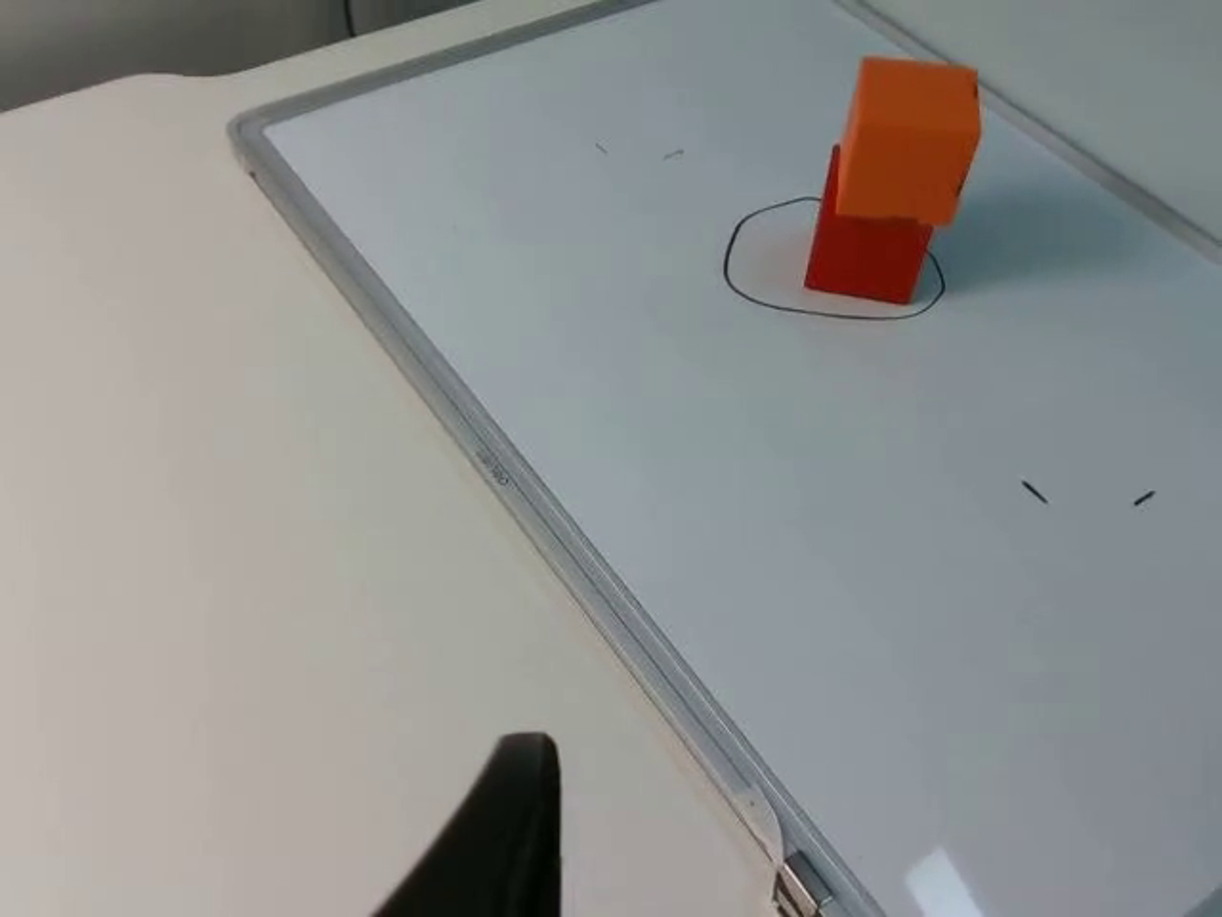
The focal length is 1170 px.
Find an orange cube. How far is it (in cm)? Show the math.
Position in the image: (913, 115)
Opposite edges: (902, 216), (919, 62)
Apparent size = sqrt((919 - 902)**2 + (216 - 62)**2) = 155 px
Actual size ~ 6.5 cm
Distance from the camera = focal length * actual size / apparent size = 1170 * 6.5 / 155 = 49.1 cm
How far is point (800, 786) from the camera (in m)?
0.410
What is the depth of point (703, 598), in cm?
45.9
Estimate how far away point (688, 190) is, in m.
0.624
